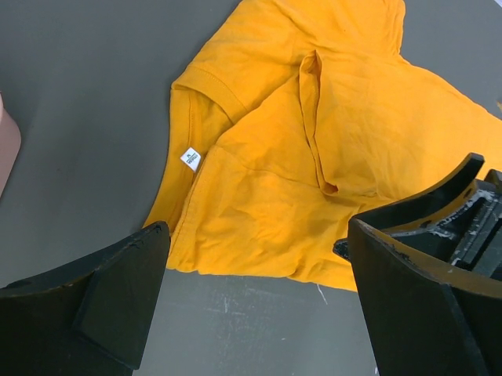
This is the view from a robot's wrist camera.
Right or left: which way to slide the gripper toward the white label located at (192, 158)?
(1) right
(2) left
(2)
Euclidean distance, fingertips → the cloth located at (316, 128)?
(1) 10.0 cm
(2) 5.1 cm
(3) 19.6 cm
(3)
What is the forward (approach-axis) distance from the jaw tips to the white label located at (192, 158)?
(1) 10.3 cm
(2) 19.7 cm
(1)
